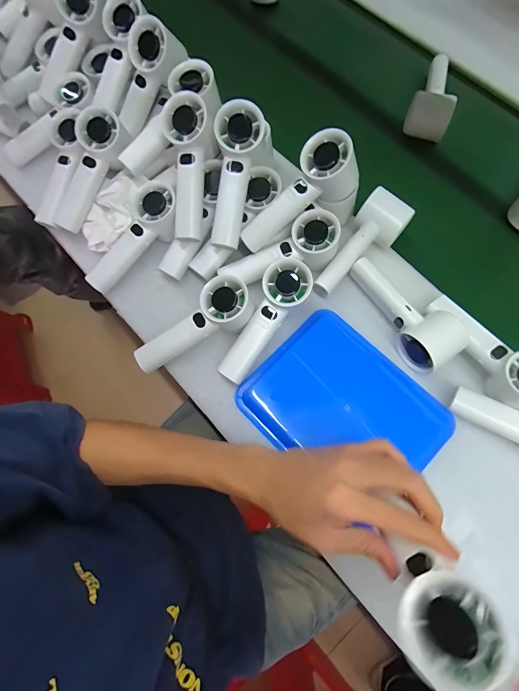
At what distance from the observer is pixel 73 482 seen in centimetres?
32.7

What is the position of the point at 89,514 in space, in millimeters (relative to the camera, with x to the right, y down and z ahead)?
(-166, 166, 332)

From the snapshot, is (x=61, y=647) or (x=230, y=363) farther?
(x=230, y=363)

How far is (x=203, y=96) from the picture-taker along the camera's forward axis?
426 mm

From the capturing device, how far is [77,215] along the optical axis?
1.530 ft

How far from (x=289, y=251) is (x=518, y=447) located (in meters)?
0.353

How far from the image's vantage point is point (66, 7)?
0.484 metres

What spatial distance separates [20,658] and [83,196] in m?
0.477

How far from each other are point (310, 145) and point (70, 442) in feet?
1.330

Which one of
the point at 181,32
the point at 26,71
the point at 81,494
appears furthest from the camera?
the point at 181,32

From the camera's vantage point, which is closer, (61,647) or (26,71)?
(61,647)

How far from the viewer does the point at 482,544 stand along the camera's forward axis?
14.72 inches

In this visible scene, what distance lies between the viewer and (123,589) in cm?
30.5

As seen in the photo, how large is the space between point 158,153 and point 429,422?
0.469 m

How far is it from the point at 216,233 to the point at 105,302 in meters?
0.881

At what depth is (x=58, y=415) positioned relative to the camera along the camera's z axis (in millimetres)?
345

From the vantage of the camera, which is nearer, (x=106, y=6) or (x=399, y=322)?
(x=399, y=322)

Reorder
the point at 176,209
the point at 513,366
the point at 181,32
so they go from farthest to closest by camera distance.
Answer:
1. the point at 181,32
2. the point at 176,209
3. the point at 513,366

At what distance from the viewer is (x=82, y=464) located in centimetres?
34.1

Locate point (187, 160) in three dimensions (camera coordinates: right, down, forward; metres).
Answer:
(-0.088, -0.224, 0.422)

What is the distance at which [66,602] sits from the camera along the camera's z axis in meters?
0.247

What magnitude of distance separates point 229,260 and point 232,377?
0.159 meters

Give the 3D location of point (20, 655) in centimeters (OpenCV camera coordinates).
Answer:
(-14.2, 18.5, 20.0)
